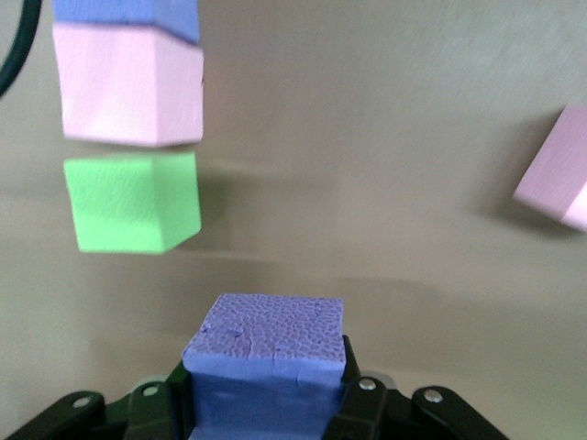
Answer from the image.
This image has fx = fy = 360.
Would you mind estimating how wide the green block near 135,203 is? 8 cm.
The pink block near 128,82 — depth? 19 cm.
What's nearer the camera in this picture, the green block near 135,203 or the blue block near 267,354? The blue block.
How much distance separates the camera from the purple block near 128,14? 18 cm.
